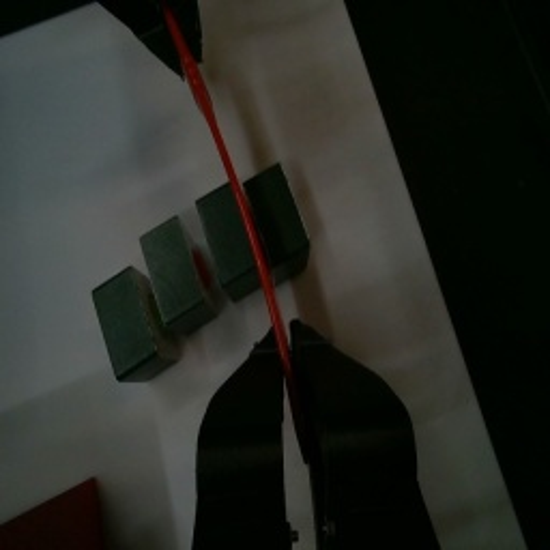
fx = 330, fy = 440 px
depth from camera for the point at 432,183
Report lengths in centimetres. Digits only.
18.3
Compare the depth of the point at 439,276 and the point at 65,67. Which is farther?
point at 65,67
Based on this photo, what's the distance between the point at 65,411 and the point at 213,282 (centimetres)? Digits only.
9.0
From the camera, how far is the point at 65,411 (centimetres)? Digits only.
16.8
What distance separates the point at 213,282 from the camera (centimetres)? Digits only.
17.8
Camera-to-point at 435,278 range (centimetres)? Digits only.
17.1
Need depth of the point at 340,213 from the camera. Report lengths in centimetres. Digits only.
18.2
